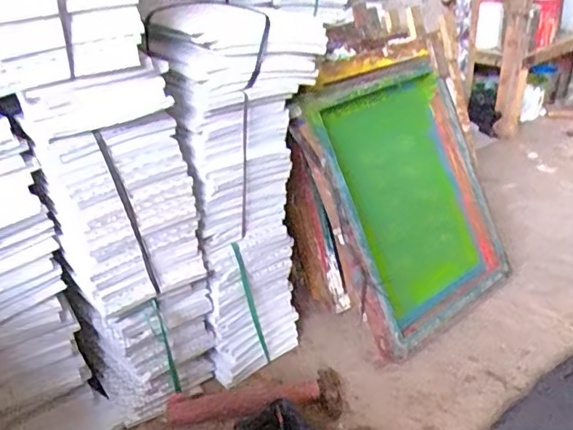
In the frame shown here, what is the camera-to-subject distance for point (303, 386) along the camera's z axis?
0.830m

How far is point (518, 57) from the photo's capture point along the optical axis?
139.8 centimetres

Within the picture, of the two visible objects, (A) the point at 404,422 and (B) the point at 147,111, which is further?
(A) the point at 404,422

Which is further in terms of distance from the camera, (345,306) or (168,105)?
(345,306)

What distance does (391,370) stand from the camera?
86.2cm

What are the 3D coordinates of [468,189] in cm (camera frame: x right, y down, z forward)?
(34.2, -4.7, 103.0)

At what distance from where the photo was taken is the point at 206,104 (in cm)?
69.6

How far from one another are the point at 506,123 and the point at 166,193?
1106mm

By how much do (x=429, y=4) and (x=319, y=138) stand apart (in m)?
0.832

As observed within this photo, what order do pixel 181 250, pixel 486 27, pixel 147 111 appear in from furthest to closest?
pixel 486 27, pixel 181 250, pixel 147 111

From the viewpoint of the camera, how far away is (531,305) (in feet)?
3.182

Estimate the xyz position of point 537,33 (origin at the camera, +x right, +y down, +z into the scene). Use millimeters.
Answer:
(656, -473, 1432)

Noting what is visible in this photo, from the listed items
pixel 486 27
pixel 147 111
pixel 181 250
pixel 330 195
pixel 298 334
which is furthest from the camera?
pixel 486 27

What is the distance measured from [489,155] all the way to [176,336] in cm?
98.0

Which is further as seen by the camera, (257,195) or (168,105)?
(257,195)

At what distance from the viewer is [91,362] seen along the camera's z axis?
0.839 m

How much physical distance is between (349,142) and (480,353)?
0.404 meters

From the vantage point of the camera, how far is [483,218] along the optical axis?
1.040m

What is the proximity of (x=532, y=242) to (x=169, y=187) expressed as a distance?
2.450 feet

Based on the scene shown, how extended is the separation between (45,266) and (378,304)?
0.497m

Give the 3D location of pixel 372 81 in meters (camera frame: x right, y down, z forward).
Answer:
(0.142, -0.220, 0.905)

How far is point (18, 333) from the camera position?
2.393 feet

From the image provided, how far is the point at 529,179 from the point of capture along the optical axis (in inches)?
51.69
